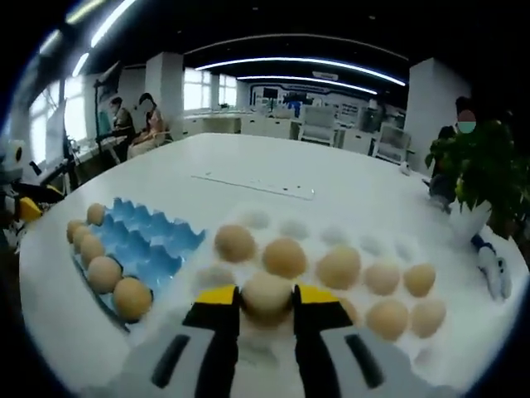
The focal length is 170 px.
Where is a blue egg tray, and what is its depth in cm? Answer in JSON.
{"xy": [150, 245], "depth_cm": 16.6}
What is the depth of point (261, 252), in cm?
16.7
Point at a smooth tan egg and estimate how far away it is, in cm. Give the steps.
Position in the image: (234, 242)
Edges: (214, 243), (255, 243)
Size in the image = 255 − 214 = 41 px
Actual size ≈ 4.1 cm
Depth = focal length × actual size ÷ size in the image = 170 × 4.1 ÷ 41 = 17.0 cm
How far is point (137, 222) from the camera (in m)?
0.21
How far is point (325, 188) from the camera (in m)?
0.38
